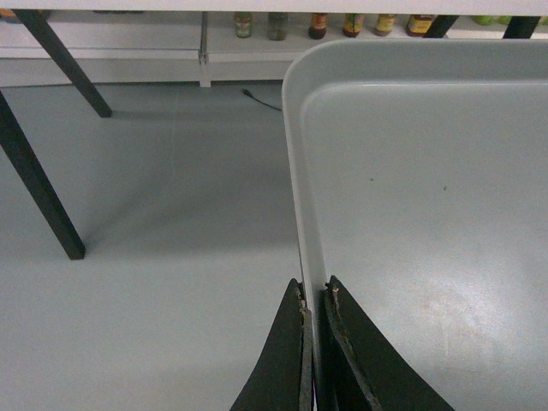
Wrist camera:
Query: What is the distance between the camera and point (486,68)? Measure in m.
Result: 0.156 meters from the camera.
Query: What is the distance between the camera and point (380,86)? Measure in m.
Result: 0.154 meters from the camera.
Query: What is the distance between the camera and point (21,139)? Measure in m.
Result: 0.687 meters from the camera.
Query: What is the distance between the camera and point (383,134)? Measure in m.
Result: 0.140 meters from the camera.
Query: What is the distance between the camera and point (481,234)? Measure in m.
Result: 0.115 meters from the camera.
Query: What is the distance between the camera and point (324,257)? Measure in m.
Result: 0.111 meters from the camera.
